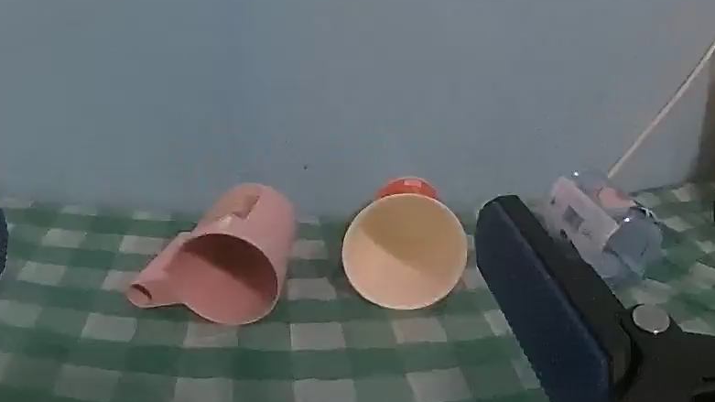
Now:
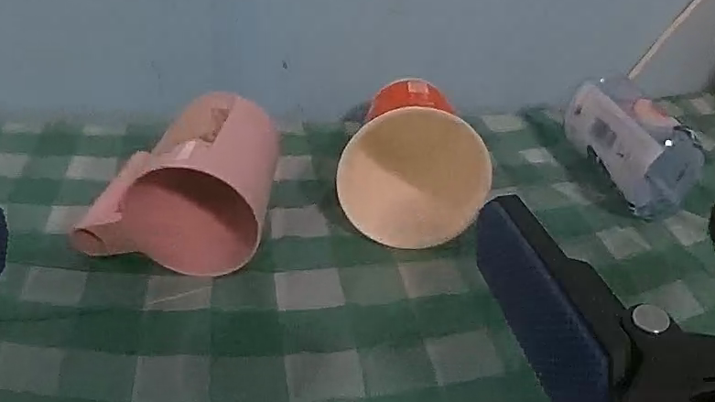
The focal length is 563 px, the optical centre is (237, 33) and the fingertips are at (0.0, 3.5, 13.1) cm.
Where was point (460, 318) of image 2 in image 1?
[439, 359]
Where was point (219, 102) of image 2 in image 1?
[249, 190]
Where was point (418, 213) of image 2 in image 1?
[408, 282]
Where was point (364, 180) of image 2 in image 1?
[364, 254]
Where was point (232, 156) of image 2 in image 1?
[260, 229]
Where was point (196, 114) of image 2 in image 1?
[231, 199]
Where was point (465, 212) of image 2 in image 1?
[447, 282]
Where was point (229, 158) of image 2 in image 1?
[258, 230]
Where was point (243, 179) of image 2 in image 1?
[268, 246]
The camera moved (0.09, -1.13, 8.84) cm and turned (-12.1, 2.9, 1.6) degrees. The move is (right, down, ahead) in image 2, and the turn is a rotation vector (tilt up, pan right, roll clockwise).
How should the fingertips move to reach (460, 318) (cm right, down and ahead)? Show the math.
Match in image 1: (439, 359)
Lens distortion: too large to triangulate
Depth by eye ≈ 24.0 cm
Right of the camera ≈ 11.2 cm
Down from the camera ≈ 14.3 cm
From the fingertips = (right, down, depth) − fingertips = (11.2, 14.3, 24.0) − (0.0, 3.5, 13.1) = (11.2, 10.8, 10.9) cm
Between the fingers? no
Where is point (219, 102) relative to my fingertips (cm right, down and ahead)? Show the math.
Match in image 1: (249, 190)
Lens distortion: too large to triangulate
Depth by eye ≈ 32.6 cm
Right of the camera = (x − centre x) × depth ÷ focal length = (219 − 237) × 32.6 ÷ 563 = -1.0 cm
Down from the camera = (y − centre y) × depth ÷ focal length = (102 − 33) × 32.6 ÷ 563 = 4.0 cm
From the fingertips = (right, down, depth) − fingertips = (-1.0, 4.0, 32.6) − (0.0, 3.5, 13.1) = (-1.0, 0.5, 19.5) cm
Between the fingers? no
